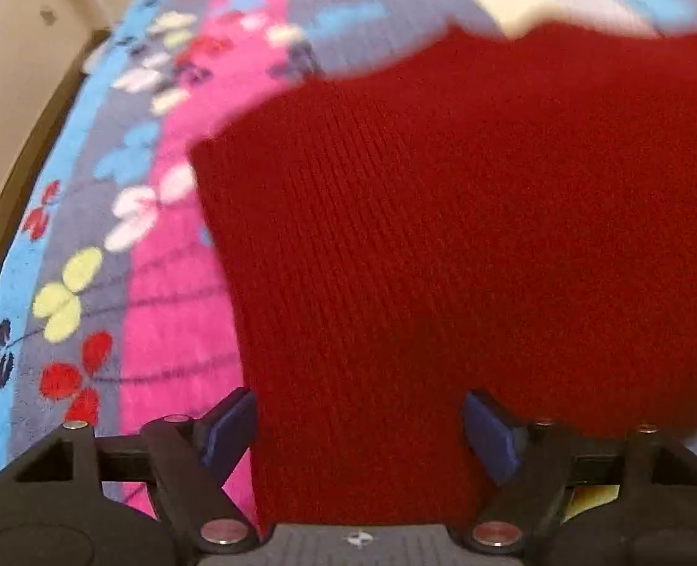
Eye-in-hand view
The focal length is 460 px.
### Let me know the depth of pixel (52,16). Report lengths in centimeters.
Approx. 137.0 cm

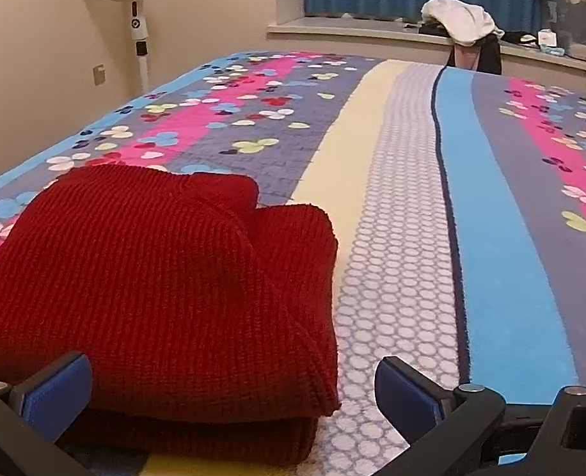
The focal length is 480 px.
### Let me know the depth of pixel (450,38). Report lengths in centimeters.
Approx. 190.5 cm

